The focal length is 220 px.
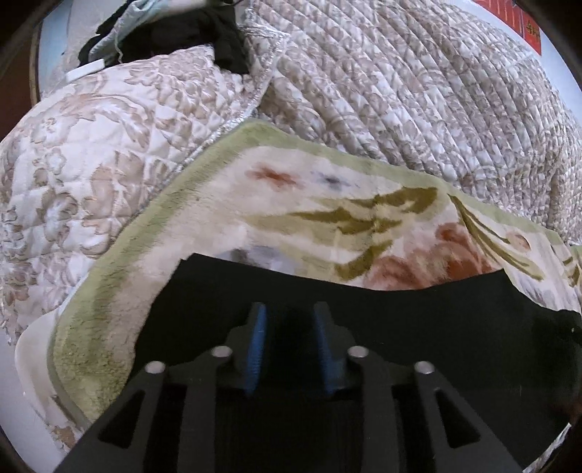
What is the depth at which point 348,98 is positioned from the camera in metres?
0.34

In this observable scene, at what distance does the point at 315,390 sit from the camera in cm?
10.7

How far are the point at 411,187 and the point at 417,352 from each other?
0.910ft

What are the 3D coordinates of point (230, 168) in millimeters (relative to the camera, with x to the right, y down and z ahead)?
(-68, -95, 246)

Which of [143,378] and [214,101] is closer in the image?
[143,378]

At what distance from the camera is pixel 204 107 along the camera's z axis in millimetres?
250

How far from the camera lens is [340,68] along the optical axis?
1.008 ft

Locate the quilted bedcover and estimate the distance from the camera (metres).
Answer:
(418, 91), 0.301 metres

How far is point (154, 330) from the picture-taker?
11.4 centimetres

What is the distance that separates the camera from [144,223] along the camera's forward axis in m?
0.17

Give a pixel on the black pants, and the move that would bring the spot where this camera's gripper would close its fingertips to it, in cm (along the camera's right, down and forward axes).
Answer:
(400, 328), offset (8.0, 2.0, 0.6)

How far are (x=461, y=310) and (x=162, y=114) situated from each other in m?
0.35

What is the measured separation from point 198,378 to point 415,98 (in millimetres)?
506

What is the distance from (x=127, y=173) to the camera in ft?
0.53

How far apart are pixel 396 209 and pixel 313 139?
232 millimetres

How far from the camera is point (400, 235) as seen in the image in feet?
0.74

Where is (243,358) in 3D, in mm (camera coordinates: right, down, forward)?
(-17, 41, 77)

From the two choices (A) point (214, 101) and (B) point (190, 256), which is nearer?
(B) point (190, 256)

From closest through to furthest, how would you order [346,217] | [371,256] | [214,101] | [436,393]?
1. [436,393]
2. [371,256]
3. [346,217]
4. [214,101]

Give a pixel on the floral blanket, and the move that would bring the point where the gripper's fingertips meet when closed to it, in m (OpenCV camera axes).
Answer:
(284, 218), offset (-0.003, -0.063, 0.077)
